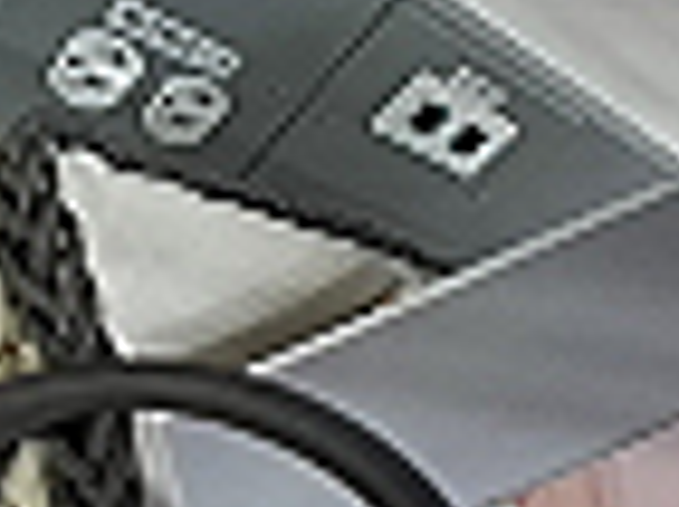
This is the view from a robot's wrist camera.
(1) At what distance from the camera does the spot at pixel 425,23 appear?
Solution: 35.2 centimeters
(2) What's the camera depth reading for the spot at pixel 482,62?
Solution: 37.3 centimeters
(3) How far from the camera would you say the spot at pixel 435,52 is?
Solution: 36.3 centimeters
